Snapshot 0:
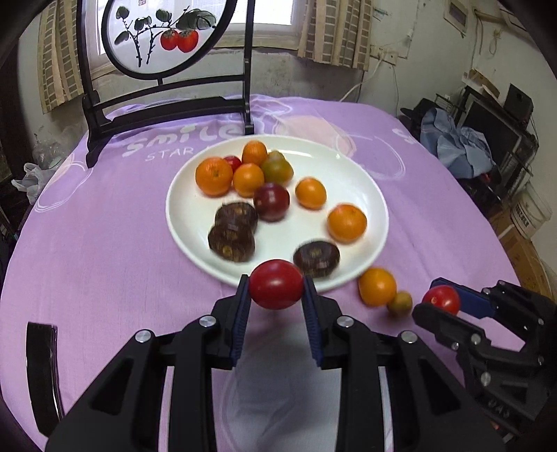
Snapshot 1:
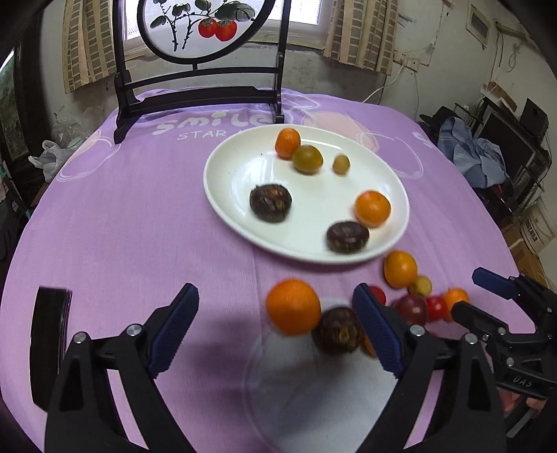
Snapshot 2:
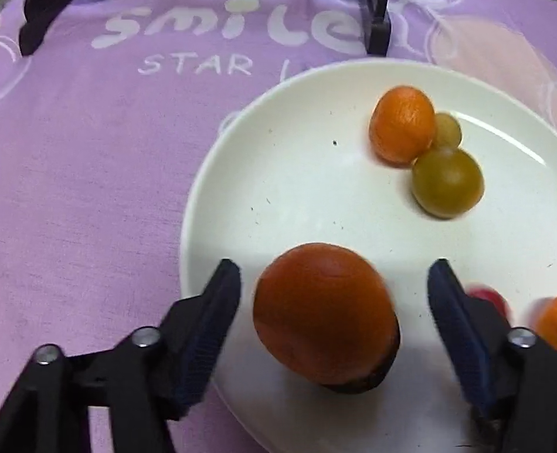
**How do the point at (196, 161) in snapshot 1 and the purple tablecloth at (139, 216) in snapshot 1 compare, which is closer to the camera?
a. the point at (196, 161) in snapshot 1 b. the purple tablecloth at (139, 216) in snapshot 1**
b

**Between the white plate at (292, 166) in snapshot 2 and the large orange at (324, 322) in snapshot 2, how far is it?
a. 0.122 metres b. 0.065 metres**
a

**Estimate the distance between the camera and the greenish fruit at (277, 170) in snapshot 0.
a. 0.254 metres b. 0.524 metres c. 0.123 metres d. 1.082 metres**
a

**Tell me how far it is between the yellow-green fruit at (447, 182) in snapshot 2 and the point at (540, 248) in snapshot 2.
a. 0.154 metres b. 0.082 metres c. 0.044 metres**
b

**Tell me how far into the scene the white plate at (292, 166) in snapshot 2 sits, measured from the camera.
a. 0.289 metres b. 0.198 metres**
b

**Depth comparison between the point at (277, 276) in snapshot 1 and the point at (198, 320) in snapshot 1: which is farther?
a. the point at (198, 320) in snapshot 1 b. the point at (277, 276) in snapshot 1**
b

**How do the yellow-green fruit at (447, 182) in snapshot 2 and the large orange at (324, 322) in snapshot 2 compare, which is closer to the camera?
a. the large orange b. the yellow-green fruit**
a

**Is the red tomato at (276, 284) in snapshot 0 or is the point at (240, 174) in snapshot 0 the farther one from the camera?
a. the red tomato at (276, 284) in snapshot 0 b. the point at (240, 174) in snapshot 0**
b

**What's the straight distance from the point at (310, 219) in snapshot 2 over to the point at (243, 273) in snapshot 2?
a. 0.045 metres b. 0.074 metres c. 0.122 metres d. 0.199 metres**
a

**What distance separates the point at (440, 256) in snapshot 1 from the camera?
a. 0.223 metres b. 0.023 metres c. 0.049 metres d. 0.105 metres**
a

